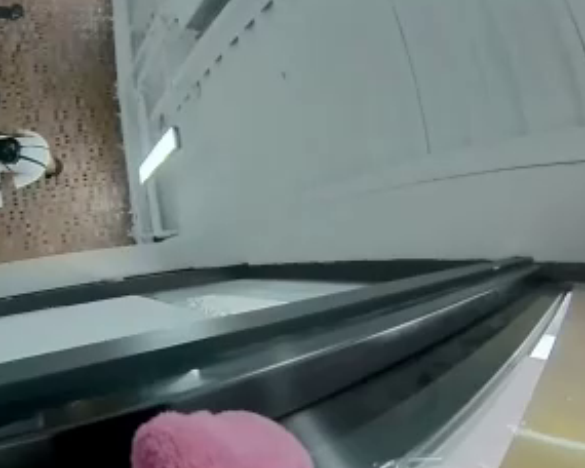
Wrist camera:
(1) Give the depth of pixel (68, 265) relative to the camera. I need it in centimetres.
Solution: 206.8 cm
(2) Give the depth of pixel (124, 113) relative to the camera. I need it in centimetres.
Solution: 358.7 cm
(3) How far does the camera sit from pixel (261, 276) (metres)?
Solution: 1.899 m
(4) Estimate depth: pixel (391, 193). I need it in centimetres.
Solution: 139.5 cm
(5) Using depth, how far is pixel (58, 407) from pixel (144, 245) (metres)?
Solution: 2.698 m
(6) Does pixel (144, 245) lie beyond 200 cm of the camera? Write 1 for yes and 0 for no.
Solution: 1
